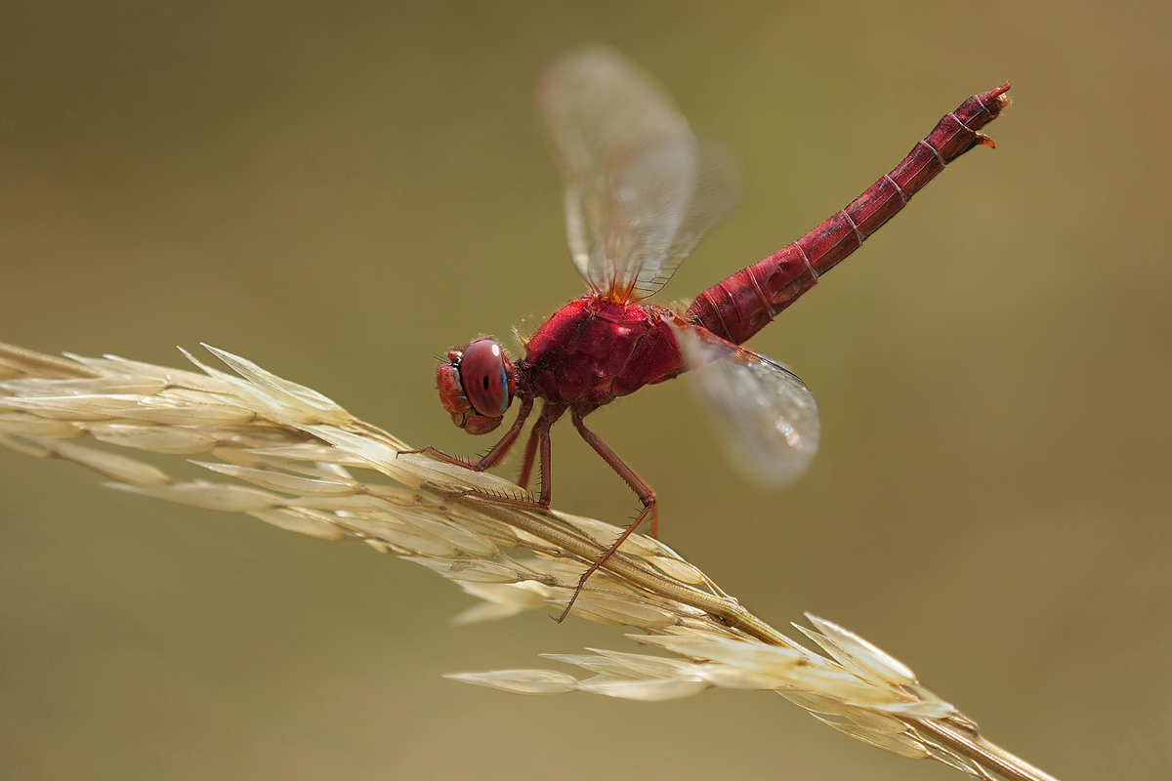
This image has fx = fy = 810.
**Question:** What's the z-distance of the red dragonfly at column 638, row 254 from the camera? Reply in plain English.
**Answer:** The red dragonfly at column 638, row 254 sits 4.4 cm from the camera.

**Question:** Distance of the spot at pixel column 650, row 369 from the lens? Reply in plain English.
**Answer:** The spot at pixel column 650, row 369 has a depth from the camera of 4.4 cm.

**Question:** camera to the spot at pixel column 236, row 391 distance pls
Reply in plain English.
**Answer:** From where the picture was taken, the spot at pixel column 236, row 391 is about 3.2 cm away.

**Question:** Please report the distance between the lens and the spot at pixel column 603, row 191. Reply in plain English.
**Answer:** The range from the camera to the spot at pixel column 603, row 191 is 4.3 cm.

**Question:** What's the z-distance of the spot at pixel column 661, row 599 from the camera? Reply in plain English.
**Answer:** The camera sees the spot at pixel column 661, row 599 at a depth of 3.3 cm.

